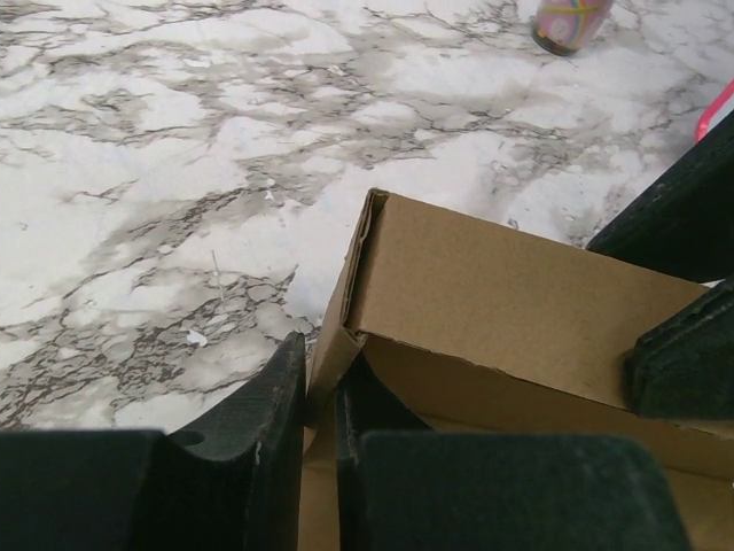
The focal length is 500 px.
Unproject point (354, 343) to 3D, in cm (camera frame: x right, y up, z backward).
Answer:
(-0.2, -1.2, -8.7)

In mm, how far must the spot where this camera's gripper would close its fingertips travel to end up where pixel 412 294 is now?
66

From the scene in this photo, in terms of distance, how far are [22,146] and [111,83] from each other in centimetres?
6.2

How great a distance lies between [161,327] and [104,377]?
0.03 metres

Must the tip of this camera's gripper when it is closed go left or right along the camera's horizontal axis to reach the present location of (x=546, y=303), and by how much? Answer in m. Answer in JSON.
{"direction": "right", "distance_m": 0.047}

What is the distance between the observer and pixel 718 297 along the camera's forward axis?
79mm

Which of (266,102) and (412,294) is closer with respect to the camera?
(412,294)

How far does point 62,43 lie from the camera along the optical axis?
275 millimetres

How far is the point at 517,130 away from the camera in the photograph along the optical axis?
338mm

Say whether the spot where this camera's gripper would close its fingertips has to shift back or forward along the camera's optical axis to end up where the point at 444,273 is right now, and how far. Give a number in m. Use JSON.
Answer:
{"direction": "back", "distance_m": 0.057}

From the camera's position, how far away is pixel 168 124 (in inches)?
10.33

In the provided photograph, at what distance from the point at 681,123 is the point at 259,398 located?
0.43m

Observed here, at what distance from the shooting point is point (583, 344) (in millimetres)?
92

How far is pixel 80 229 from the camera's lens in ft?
0.71

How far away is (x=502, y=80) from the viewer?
366 millimetres

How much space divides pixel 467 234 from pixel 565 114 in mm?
313

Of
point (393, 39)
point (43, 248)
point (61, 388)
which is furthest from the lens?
point (393, 39)

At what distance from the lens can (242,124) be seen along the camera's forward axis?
0.28m

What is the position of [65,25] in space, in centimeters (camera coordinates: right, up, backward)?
(-17.7, 14.6, -28.3)

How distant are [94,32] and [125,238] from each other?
5.94 inches

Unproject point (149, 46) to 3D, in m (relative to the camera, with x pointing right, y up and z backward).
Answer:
(-0.130, 0.137, -0.291)

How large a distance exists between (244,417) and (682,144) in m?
0.41

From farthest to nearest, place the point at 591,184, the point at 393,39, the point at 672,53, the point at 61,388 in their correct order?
1. the point at 672,53
2. the point at 393,39
3. the point at 591,184
4. the point at 61,388

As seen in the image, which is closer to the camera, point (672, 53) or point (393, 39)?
point (393, 39)

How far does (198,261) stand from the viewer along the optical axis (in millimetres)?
224

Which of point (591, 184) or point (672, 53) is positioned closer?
point (591, 184)

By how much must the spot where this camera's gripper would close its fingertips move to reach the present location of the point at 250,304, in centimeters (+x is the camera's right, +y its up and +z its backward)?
(-3.8, 0.8, -7.1)
